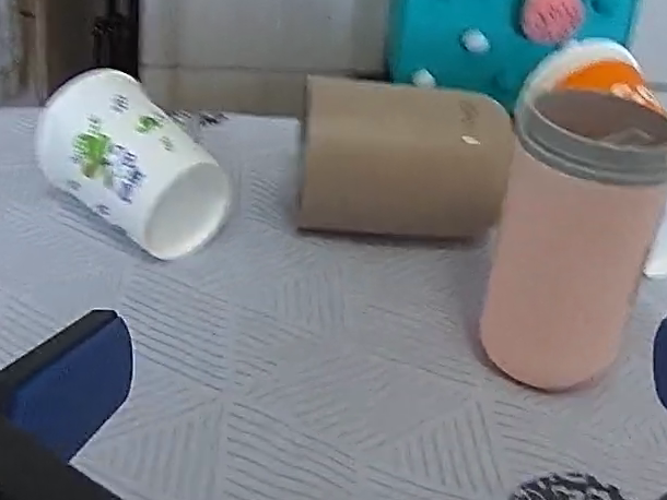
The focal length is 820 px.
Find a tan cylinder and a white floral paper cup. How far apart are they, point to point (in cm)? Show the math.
Tan cylinder: pixel (395, 161), depth ≈ 38.2 cm
White floral paper cup: pixel (115, 151), depth ≈ 35.8 cm
Difference across the image ≈ 12.8 cm
Depth difference = 38.2 − 35.8 = 2.4 cm
Straight-line distance = √(difference across the image² + depth difference²) = √(12.8² + 2.4²) = 13.0 cm
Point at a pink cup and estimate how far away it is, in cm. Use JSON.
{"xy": [589, 180], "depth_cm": 27.6}
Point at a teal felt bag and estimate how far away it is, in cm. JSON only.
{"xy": [486, 3], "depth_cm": 94.2}
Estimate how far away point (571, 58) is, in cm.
47.9
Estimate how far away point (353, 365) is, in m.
0.322
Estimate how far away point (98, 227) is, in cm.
38.6
